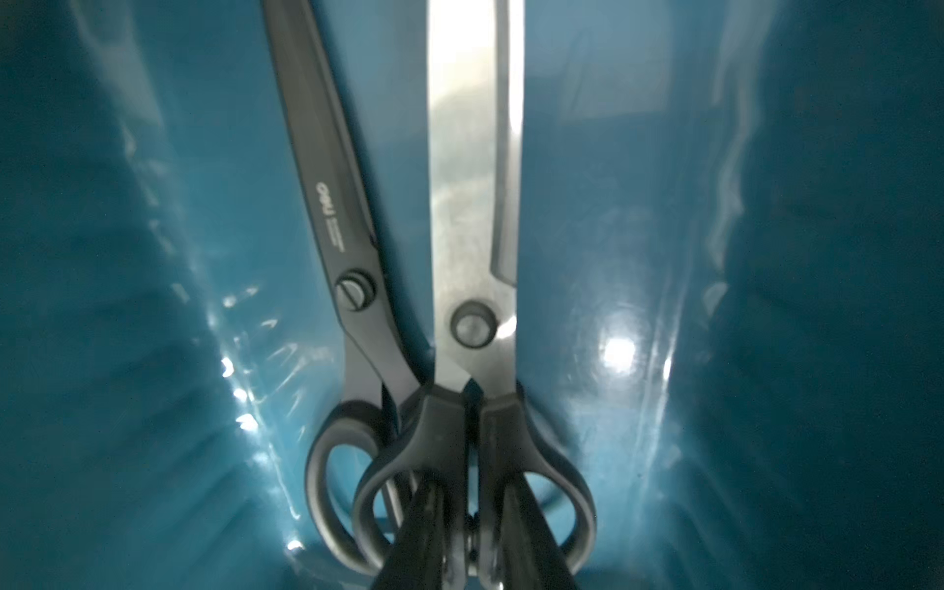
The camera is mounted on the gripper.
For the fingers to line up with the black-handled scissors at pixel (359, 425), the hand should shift 33 mm to the left.
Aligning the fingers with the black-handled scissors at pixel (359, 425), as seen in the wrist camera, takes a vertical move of 11 mm up.
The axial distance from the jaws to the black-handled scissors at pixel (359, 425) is 8 mm.
